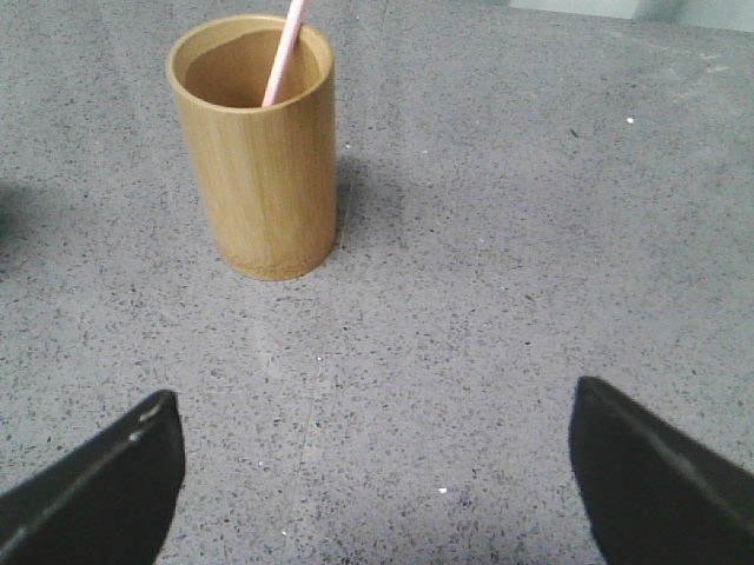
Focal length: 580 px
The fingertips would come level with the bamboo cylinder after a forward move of 176mm.
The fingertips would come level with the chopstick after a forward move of 223mm.
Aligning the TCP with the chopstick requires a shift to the left.
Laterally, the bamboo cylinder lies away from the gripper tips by 58mm left.
